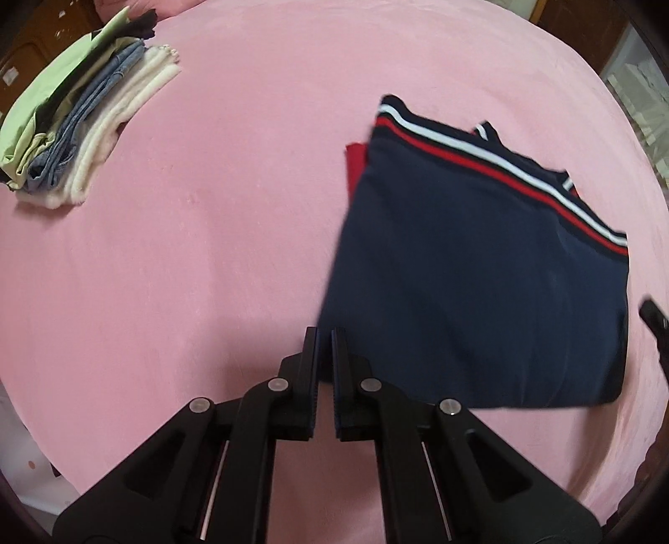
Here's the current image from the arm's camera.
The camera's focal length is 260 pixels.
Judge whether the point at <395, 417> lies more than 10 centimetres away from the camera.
Nope.
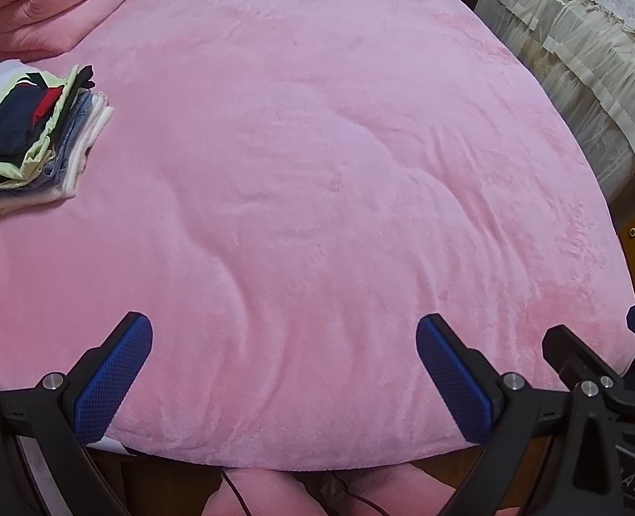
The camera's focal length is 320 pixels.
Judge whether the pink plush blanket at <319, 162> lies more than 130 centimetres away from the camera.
Nope.
